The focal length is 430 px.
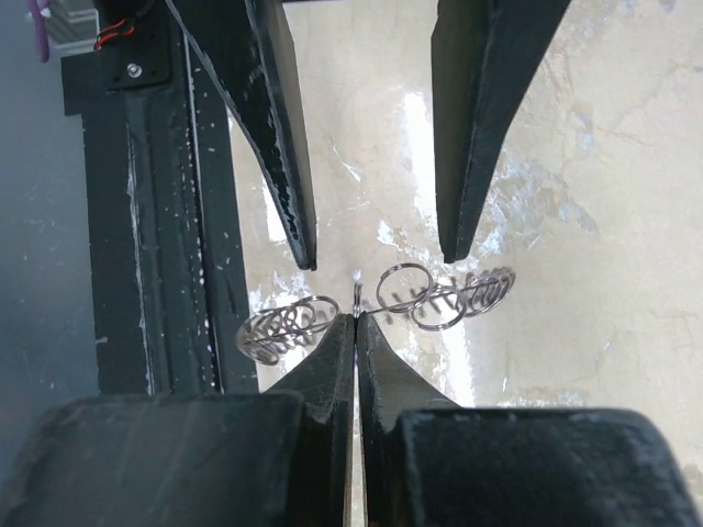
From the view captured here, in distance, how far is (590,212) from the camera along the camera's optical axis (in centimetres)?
40.5

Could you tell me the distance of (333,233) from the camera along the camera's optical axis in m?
0.418

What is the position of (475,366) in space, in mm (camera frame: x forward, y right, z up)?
(396, 105, -88)

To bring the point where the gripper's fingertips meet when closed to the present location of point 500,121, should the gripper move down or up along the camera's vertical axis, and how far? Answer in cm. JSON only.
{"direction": "up", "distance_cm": 5.0}

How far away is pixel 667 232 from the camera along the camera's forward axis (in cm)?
39.8

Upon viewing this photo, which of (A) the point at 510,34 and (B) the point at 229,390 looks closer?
(A) the point at 510,34

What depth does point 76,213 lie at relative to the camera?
0.430 meters

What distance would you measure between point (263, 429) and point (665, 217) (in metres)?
0.474

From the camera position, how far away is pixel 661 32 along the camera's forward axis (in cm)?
42.0

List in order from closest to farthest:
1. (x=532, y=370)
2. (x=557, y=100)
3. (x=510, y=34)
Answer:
(x=510, y=34), (x=532, y=370), (x=557, y=100)

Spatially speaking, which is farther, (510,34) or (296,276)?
(296,276)

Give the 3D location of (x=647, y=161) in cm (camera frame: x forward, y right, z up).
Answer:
(40.7, 27.4, 10.3)

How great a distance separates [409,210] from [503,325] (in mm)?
139

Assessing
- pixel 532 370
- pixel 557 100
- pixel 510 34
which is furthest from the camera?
pixel 557 100

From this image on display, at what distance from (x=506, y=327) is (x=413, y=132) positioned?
0.682ft

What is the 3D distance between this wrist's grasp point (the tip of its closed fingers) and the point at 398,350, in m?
0.262

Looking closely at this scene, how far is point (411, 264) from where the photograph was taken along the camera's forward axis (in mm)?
410

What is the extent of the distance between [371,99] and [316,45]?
0.083m

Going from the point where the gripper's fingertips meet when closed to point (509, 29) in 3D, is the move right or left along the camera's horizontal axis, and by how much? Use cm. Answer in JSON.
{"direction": "right", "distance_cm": 2.9}

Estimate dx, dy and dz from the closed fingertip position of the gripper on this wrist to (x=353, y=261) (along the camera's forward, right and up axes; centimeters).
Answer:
(26.5, -0.5, 2.6)

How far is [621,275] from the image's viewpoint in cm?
39.7

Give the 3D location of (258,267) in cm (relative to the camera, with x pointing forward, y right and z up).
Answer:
(42.0, -9.8, 0.3)

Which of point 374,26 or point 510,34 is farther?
point 374,26

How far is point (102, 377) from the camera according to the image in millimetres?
409

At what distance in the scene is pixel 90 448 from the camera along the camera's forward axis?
3.1cm

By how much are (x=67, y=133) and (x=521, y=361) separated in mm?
504

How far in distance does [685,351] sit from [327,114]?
0.402 metres
